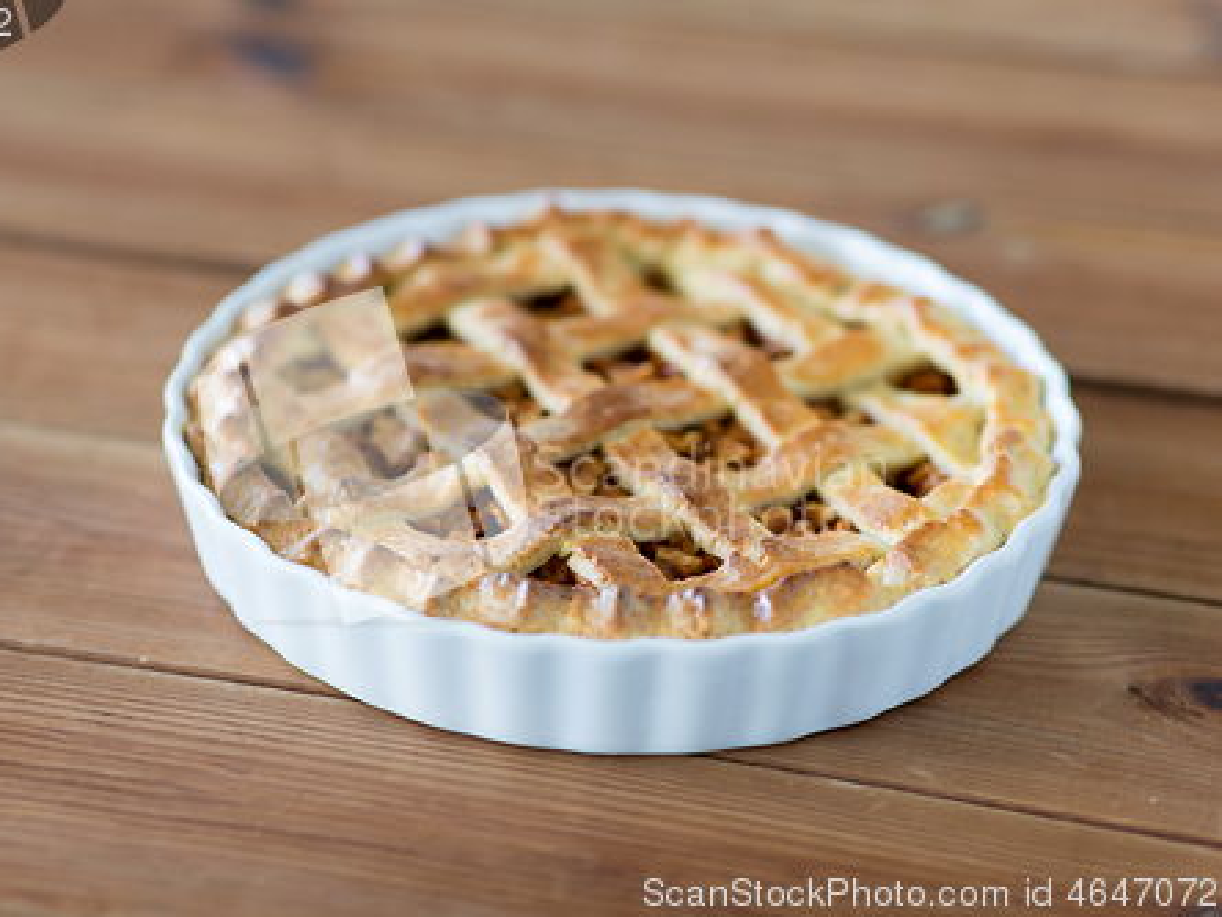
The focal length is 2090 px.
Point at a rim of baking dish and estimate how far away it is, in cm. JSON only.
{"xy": [650, 205], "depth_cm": 74.5}
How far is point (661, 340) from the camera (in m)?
0.68
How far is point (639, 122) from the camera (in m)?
0.93
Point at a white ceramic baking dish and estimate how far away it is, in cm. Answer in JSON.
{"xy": [626, 670], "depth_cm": 55.7}
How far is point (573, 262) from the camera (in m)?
0.71
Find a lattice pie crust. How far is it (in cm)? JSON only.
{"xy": [650, 436], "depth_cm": 63.5}
